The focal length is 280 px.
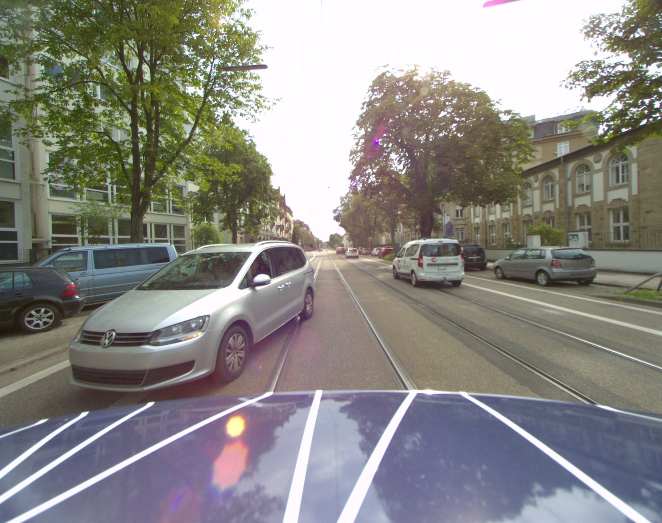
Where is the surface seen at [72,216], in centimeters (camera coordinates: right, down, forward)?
(-1656, -285, 1705)

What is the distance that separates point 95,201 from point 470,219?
124ft

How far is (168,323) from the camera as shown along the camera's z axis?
2.94m

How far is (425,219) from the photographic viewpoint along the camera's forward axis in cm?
2415

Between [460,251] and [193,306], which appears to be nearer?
[193,306]

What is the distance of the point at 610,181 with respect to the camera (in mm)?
19254

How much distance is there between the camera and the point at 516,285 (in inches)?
470

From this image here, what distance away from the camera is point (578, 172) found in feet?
70.7

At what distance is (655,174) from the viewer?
1665 centimetres

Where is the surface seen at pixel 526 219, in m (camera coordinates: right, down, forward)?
(18.05, -3.91, 26.79)

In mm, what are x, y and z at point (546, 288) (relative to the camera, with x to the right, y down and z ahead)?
(7650, 944, 10412)

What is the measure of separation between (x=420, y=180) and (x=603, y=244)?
42.2 feet

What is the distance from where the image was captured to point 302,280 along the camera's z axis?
5873 millimetres

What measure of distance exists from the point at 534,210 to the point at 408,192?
37.7 ft

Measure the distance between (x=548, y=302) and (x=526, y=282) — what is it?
15.8 ft

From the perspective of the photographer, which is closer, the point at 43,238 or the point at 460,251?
the point at 460,251

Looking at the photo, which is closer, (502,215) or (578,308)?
(578,308)

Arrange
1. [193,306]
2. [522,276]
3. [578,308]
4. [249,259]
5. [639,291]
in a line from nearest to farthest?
[193,306]
[249,259]
[578,308]
[639,291]
[522,276]

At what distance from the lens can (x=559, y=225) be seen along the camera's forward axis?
23.3m

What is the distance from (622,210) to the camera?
18702mm

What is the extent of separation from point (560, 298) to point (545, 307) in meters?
1.82

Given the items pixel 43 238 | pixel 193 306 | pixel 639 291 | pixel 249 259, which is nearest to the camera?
pixel 193 306

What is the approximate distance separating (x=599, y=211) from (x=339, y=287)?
20.3 meters
